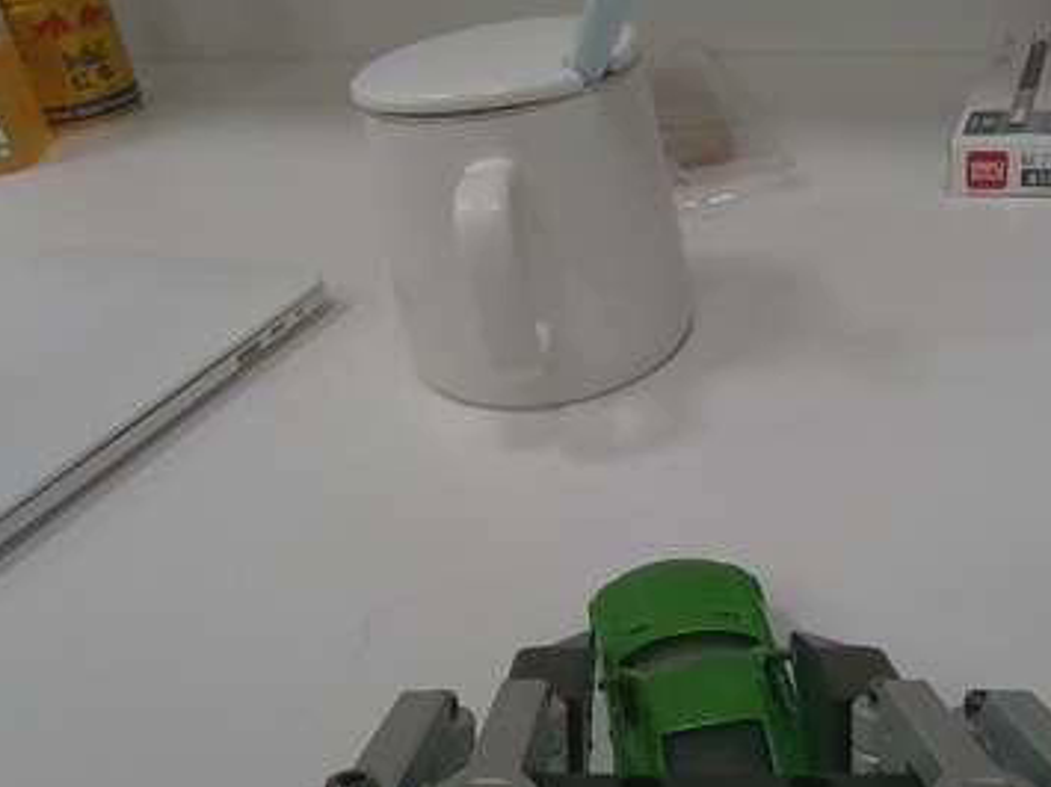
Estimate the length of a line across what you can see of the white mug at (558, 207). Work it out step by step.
Physical size ≈ 8.5 cm
Edges: (386, 243), (671, 185)
Size in the image = √((671 − 386)² + (243 − 185)²) = 291 px
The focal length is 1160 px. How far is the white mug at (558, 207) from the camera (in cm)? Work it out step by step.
Depth = focal length × physical size ÷ size in the image = 1160 × 8.5 ÷ 291 = 33.9 cm
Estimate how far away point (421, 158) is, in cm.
31.4
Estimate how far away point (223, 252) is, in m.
0.494
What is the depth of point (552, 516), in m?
0.304
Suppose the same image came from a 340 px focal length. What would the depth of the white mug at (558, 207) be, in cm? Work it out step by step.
Depth = focal length × physical size ÷ size in the image = 340 × 8.5 ÷ 291 = 9.9 cm
